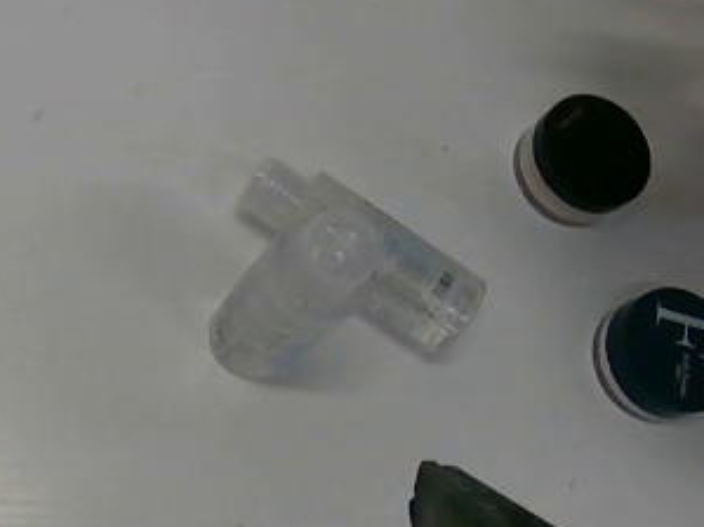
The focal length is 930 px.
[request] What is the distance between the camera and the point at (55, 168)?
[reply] approximately 41.0 centimeters
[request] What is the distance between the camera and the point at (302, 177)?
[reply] approximately 42.3 centimeters
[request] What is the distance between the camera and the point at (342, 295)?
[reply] approximately 32.0 centimeters
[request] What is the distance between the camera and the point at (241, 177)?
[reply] approximately 44.4 centimeters
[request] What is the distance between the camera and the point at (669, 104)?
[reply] approximately 55.9 centimeters
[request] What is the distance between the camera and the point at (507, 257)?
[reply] approximately 48.4 centimeters
